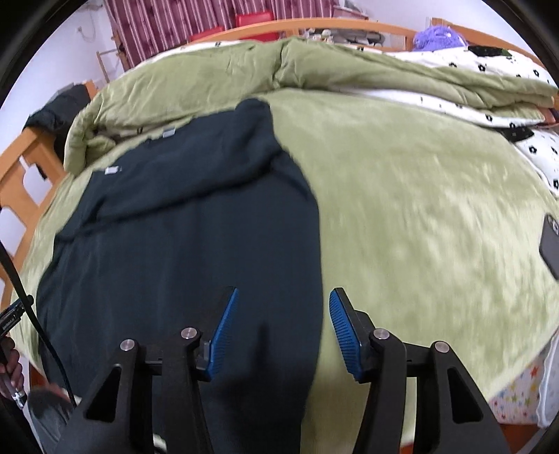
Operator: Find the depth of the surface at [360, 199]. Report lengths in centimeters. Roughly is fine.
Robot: roughly 23 centimeters
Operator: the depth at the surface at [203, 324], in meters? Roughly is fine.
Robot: roughly 0.08 meters
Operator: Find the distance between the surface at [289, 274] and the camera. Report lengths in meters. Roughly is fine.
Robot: roughly 0.18 meters
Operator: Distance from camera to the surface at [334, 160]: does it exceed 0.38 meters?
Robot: no
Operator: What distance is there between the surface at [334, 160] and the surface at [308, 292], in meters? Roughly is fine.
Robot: roughly 0.20 meters
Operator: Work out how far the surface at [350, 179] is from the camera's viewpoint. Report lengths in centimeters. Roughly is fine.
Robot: roughly 26 centimeters
